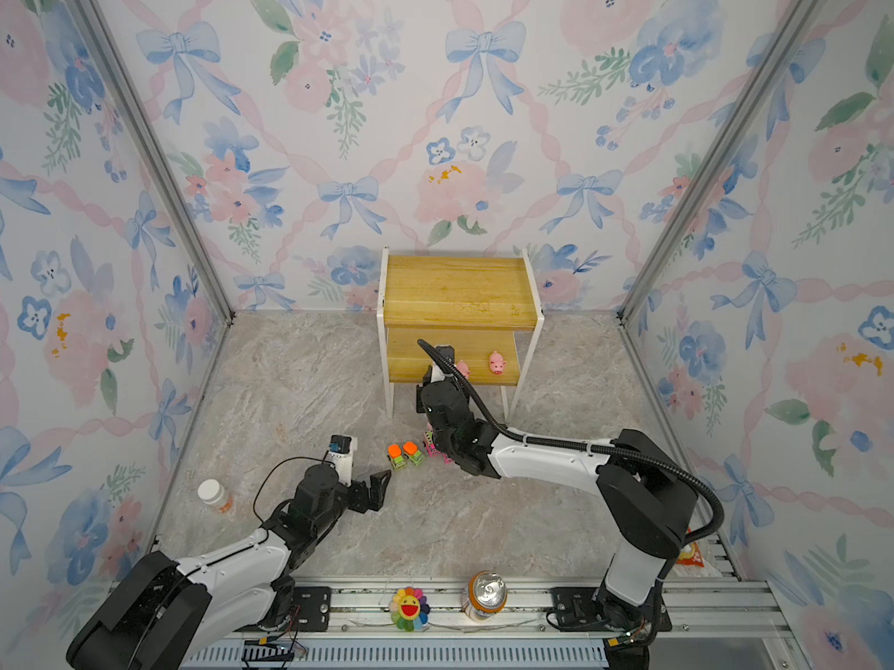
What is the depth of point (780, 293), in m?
0.76
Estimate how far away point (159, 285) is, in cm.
93.4
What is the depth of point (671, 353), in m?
1.06
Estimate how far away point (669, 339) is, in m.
1.07
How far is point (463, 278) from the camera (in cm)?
83.2
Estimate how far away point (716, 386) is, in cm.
90.7
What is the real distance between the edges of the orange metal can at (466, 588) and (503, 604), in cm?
6.3
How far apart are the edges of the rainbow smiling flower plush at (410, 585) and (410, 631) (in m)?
0.07
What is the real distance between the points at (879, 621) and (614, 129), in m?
0.92
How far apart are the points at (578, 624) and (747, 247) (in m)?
0.79
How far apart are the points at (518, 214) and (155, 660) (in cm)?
102.6
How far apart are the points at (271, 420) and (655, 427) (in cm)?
92.7
